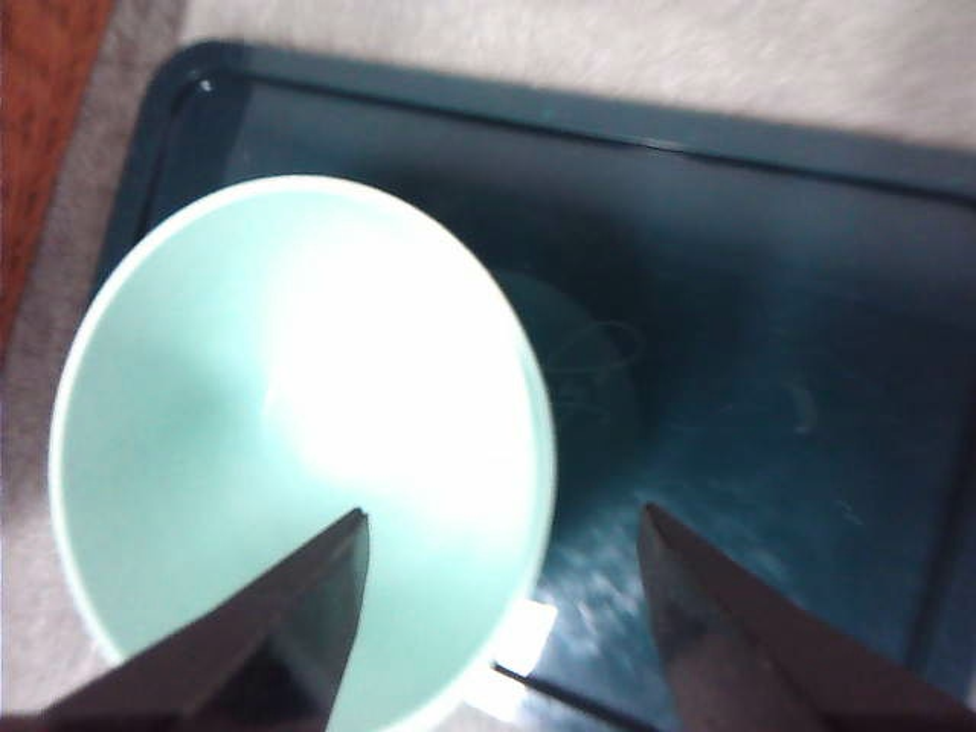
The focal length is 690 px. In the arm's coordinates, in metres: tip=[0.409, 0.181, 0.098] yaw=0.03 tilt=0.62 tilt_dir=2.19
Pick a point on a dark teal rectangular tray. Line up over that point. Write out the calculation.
Dark teal rectangular tray: at (763, 351)
Spot straight below the gripper: (523, 524)
Offset right in the picture ≈ 0.044 m
Offset up in the picture ≈ 0.039 m
Picture right, in the arm's axes = (cos(yaw), sin(yaw)) = (cos(0.03), sin(0.03)) = (1.000, 0.030)
Picture up, in the arm's axes = (-sin(yaw), cos(yaw)) = (-0.030, 1.000)
Move = offset right * picture right + offset up * picture up = 0.044 * (1.000, 0.030) + 0.039 * (-0.030, 1.000) = (0.043, 0.040) m
Target = tip + move = (0.409, 0.181) + (0.043, 0.040) = (0.452, 0.221) m
Distance to move = sqrt(0.043^2 + 0.040^2) = 0.059 m
Lined up to begin with (within 0.02 m)? 0.059 >= 0.02, so no
